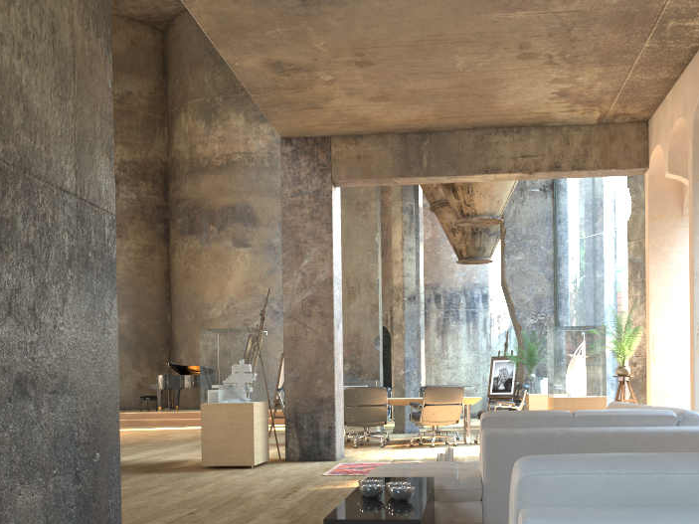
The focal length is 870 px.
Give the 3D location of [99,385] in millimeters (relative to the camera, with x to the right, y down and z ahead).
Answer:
(-1040, 512, 3633)

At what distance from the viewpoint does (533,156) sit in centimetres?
1036

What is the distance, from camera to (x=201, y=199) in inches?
990

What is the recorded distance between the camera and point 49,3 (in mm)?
3459

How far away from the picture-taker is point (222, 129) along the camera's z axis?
25.1 m

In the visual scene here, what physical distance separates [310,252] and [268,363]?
14.0 metres

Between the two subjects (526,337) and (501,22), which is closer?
(501,22)

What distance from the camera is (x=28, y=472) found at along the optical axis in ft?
9.79

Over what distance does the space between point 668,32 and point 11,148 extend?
6.27 metres

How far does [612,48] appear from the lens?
8.12m

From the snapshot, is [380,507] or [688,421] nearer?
[380,507]

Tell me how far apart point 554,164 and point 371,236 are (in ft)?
24.7

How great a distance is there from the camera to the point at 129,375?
82.4 ft

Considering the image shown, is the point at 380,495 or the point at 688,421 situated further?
the point at 688,421

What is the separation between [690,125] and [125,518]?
6.15 metres

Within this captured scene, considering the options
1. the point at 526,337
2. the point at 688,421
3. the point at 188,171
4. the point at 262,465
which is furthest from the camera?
the point at 188,171

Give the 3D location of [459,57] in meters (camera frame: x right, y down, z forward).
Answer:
(1.00, -1.83, 8.30)

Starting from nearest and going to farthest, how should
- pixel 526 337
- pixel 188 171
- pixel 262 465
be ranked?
pixel 262 465 → pixel 526 337 → pixel 188 171

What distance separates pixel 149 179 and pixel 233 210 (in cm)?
326

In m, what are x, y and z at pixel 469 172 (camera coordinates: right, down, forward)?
(1.40, -1.02, 10.43)

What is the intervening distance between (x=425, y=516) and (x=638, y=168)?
300 inches

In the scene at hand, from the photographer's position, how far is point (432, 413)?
40.0ft

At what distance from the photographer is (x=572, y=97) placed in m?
9.43
